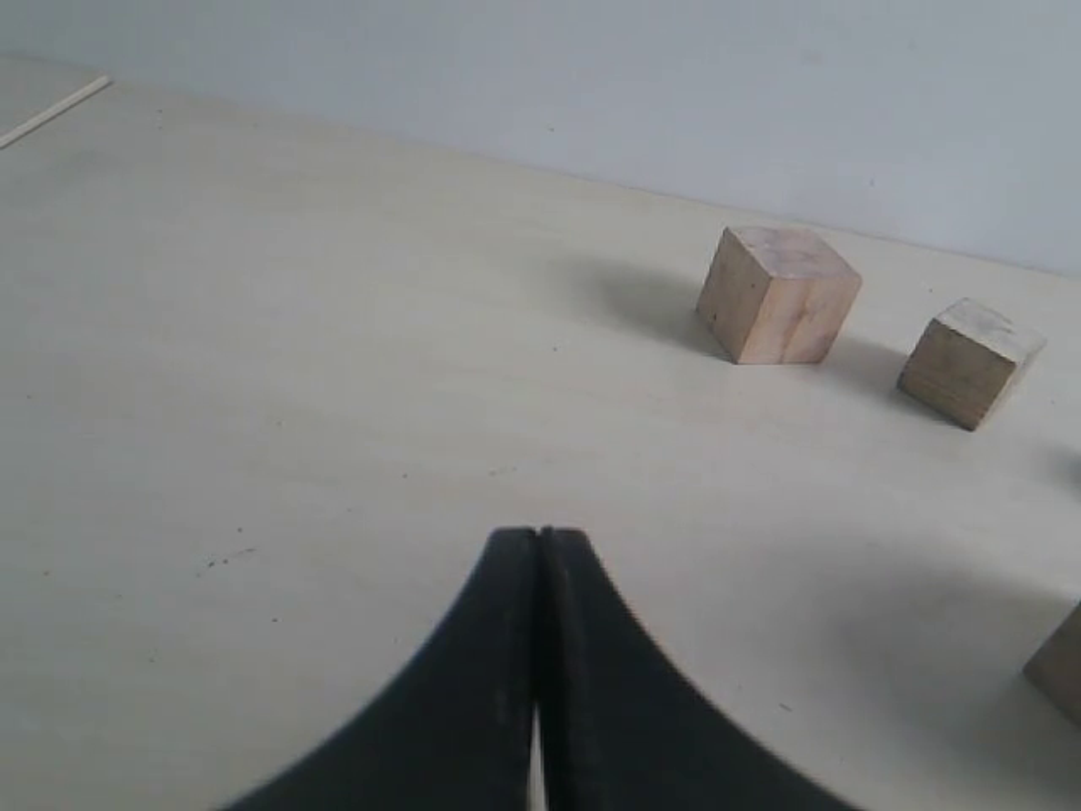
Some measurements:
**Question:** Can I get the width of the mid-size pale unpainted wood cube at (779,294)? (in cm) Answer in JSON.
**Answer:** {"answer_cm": 7.9}

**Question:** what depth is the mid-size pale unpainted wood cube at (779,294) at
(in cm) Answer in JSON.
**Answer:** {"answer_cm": 44.9}

